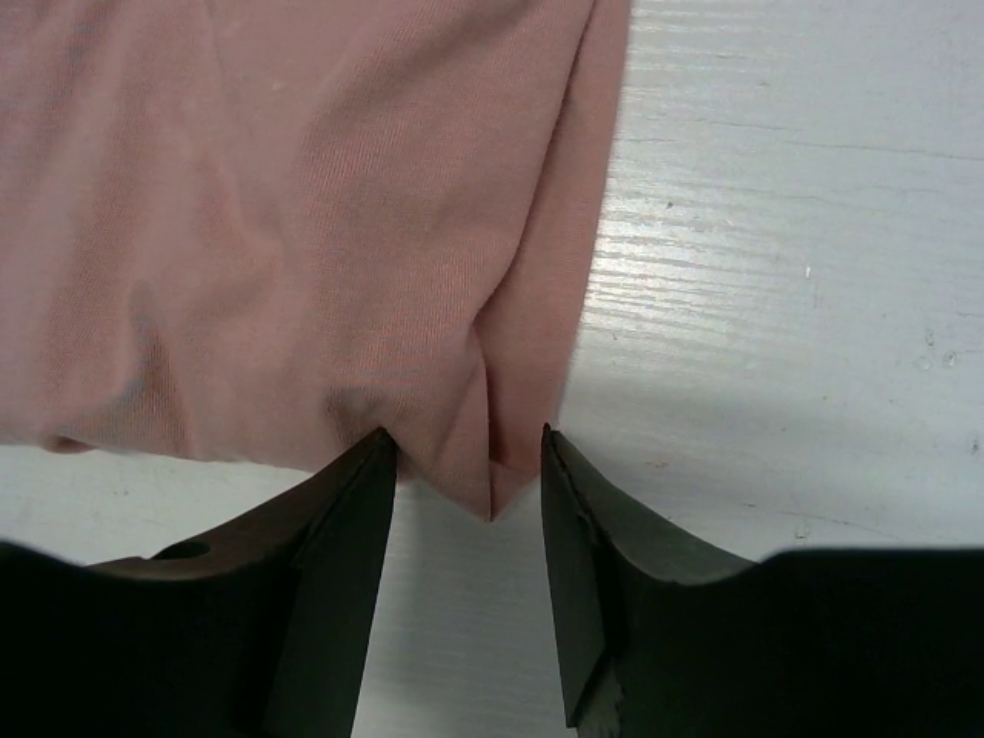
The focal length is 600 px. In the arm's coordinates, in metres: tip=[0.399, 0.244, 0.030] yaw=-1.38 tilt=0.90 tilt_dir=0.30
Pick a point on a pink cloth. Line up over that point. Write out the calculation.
Pink cloth: at (299, 223)
Where the gripper would land: (466, 445)
Offset right in the picture ≈ -0.034 m
Offset up in the picture ≈ 0.050 m
Picture right, in the arm's axes = (cos(yaw), sin(yaw)) = (cos(-1.38), sin(-1.38)) = (0.190, -0.982)
Picture up, in the arm's axes = (-sin(yaw), cos(yaw)) = (0.982, 0.190)
Move = offset right × picture right + offset up × picture up = -0.034 × (0.190, -0.982) + 0.050 × (0.982, 0.190) = (0.043, 0.043) m
New position = tip + move = (0.399, 0.244) + (0.043, 0.043) = (0.442, 0.287) m
Length of the move = √(0.043² + 0.043²) = 0.061 m
Already lined up (within 0.02 m)? 0.061 ≥ 0.02, so no
